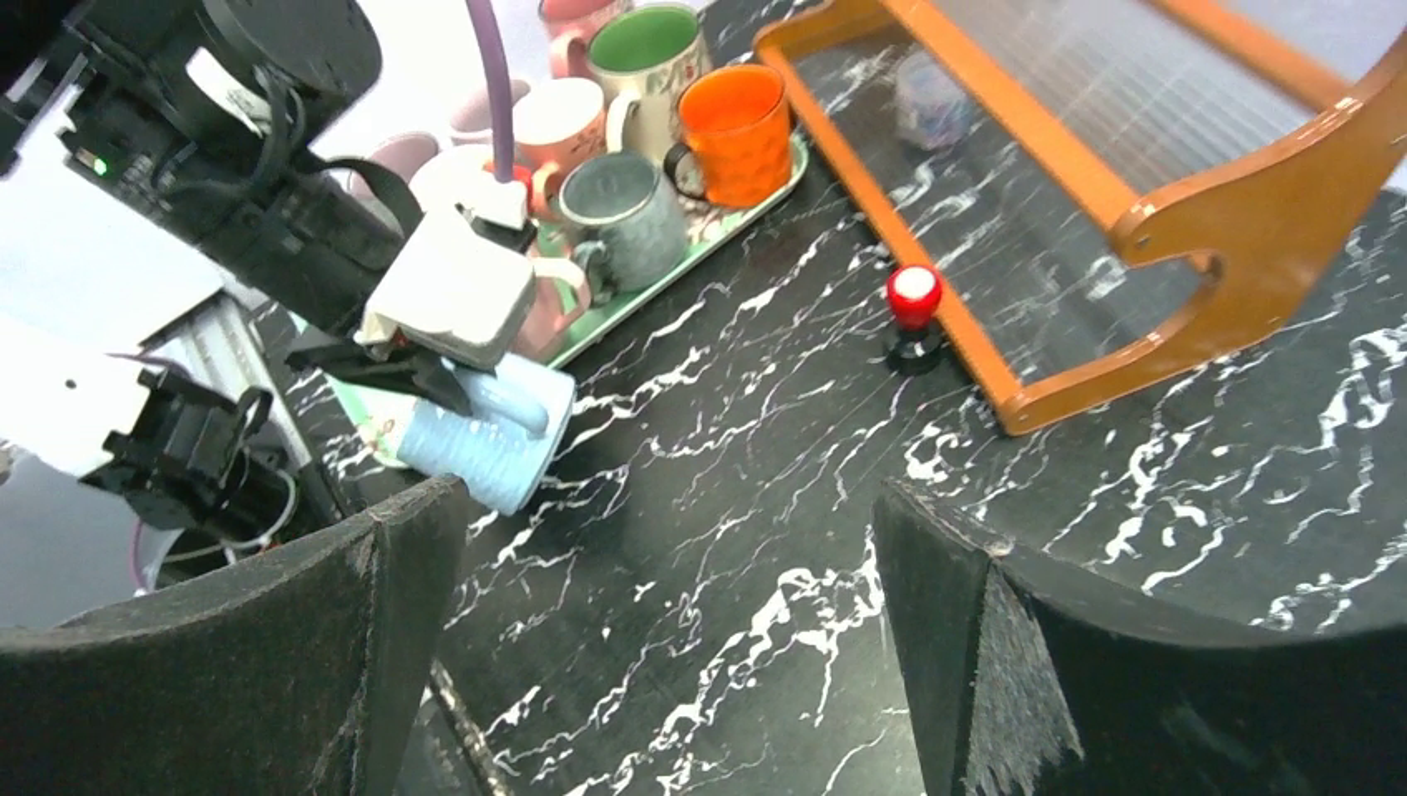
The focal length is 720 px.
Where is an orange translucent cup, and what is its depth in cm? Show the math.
Location: (735, 115)
Edge pixels: (727, 67), (727, 206)
Size in the image = 206 - 67 = 139 px
Actual size ≈ 11.2 cm
Depth = focal length · actual size / size in the image = 720 · 11.2 / 139 = 58.0 cm
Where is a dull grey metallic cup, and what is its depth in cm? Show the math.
Location: (628, 228)
Edge pixels: (598, 156), (646, 285)
Size in the image = √((646 - 598)² + (285 - 156)²) = 138 px
Actual size ≈ 10.8 cm
Depth = focal length · actual size / size in the image = 720 · 10.8 / 138 = 56.3 cm
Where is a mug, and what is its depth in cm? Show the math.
Location: (647, 53)
Edge pixels: (606, 95), (706, 72)
Size in the image = √((706 - 606)² + (95 - 72)²) = 103 px
Actual size ≈ 8.7 cm
Depth = focal length · actual size / size in the image = 720 · 8.7 / 103 = 60.8 cm
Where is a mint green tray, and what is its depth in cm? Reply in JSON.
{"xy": [715, 223], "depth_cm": 62.3}
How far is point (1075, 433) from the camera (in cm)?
45.3
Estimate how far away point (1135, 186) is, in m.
0.379
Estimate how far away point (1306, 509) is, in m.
0.398
